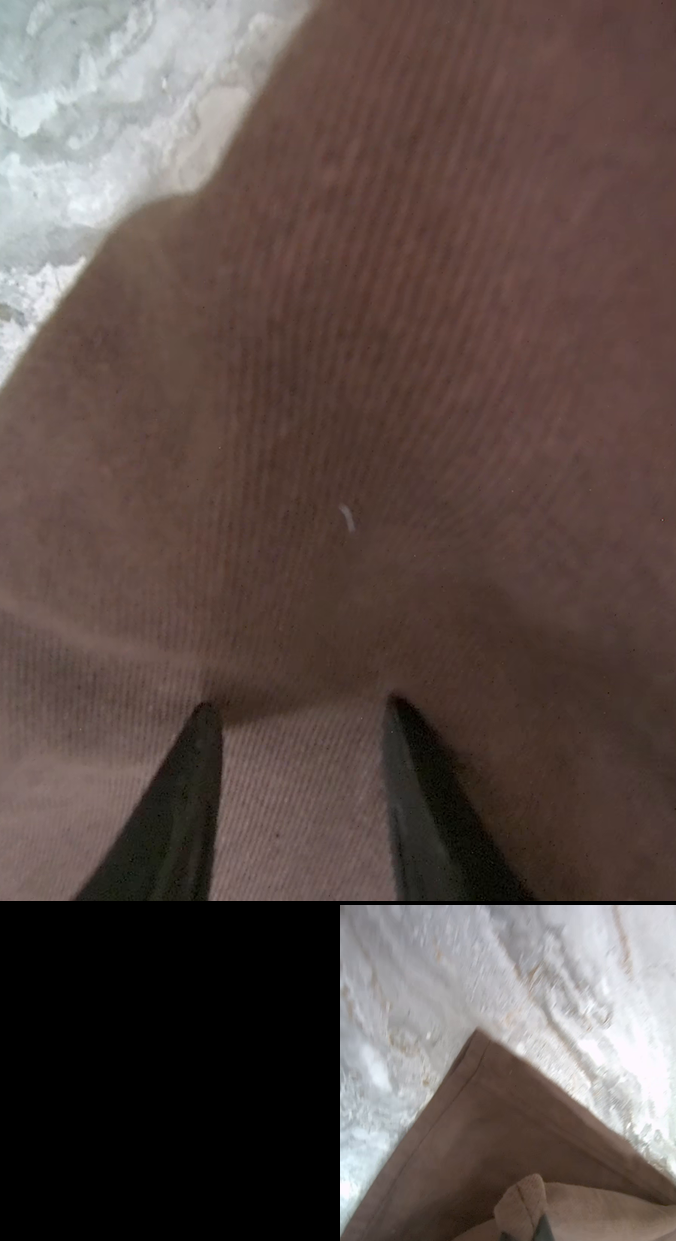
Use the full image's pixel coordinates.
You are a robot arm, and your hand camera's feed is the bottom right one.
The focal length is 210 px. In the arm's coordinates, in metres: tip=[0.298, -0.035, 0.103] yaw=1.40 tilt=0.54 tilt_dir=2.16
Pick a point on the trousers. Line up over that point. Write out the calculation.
Trousers: pixel (490, 1135)
Spot straight below the gripper: (476, 1153)
Error right in the image ≈ 0.013 m
Error up in the image ≈ 0.013 m
Image right, in the arm's axes = (cos(yaw), sin(yaw)) = (cos(1.40), sin(1.40)) = (0.170, 0.985)
Image up, in the arm's axes = (-sin(yaw), cos(yaw)) = (-0.985, 0.170)
Move = error right × image right + error up × image up = 0.013 × (0.170, 0.985) + 0.013 × (-0.985, 0.170) = (-0.011, 0.015) m
Goal = tip + move = (0.298, -0.035) + (-0.011, 0.015) = (0.287, -0.020) m
Distance to move = √((-0.011)² + 0.015²) = 0.019 m
Lined up before moving (within 0.02 m)? 0.019 < 0.02, so yes
